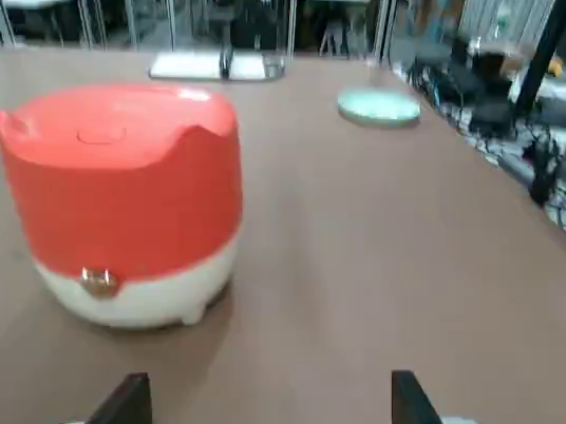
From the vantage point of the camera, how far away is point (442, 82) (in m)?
0.965

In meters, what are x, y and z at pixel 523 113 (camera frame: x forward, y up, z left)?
(0.870, 0.213, -0.519)

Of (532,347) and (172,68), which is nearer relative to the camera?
(532,347)

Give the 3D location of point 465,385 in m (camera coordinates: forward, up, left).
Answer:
(0.323, -0.143, -0.149)

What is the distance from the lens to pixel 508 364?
34.3 centimetres

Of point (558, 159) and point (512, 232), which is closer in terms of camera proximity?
point (512, 232)

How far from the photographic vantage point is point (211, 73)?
99.7 centimetres

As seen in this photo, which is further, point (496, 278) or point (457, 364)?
point (496, 278)

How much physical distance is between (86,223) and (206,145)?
95 mm

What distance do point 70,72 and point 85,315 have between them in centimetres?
84.4

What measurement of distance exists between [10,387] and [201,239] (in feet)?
0.590

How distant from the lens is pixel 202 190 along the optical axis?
11.71 inches

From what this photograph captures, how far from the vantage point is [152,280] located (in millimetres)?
310

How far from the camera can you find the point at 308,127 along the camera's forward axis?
77.7cm

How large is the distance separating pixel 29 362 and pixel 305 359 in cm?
22.2

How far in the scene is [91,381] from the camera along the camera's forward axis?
1.025 feet

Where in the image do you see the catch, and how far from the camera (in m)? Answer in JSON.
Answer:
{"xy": [99, 284], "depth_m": 0.299}

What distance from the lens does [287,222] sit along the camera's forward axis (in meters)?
0.508
